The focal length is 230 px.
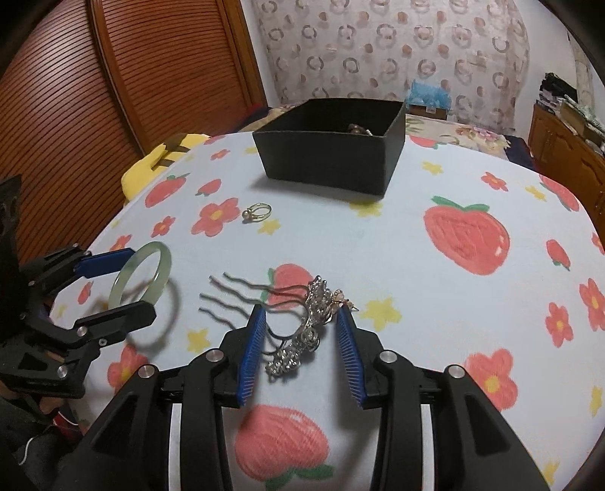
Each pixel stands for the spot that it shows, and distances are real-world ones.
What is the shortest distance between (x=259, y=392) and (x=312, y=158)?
7.28 inches

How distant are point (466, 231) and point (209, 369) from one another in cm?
18.9

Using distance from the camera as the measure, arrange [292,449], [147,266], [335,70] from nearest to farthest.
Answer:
[292,449]
[147,266]
[335,70]

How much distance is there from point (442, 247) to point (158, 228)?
11.17 inches

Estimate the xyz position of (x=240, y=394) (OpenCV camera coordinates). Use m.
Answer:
(-0.019, 0.044, 0.063)

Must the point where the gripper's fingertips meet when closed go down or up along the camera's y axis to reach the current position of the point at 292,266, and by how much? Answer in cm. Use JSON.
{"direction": "up", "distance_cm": 2.9}

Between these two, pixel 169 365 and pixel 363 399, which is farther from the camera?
pixel 169 365

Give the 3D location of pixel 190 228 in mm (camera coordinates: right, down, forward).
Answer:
(-114, -27, 218)

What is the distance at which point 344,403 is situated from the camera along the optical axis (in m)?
0.099

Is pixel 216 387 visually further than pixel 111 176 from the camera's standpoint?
No

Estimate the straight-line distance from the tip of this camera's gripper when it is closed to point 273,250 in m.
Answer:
0.064

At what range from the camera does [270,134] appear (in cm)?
19.3

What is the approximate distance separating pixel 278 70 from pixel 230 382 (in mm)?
2431

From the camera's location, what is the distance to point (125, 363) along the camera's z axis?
0.426 ft

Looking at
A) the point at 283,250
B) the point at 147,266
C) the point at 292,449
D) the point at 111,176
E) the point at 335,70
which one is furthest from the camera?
the point at 335,70

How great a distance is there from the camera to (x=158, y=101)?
2.149 feet

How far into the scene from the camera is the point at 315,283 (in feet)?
0.473

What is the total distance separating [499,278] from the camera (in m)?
0.118

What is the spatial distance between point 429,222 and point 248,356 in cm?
15.9

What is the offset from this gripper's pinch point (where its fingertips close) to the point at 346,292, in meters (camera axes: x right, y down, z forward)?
(0.026, -0.013, 0.011)

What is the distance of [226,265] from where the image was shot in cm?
17.4

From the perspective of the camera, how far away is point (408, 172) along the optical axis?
0.683 feet

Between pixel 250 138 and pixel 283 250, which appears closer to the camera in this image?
pixel 283 250

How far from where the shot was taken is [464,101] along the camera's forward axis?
121.7 cm

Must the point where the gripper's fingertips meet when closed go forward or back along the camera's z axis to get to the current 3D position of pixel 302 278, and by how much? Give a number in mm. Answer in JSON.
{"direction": "forward", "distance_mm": 24}

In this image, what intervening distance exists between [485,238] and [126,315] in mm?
253

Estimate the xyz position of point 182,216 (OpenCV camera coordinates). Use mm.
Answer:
(-135, -44, 237)
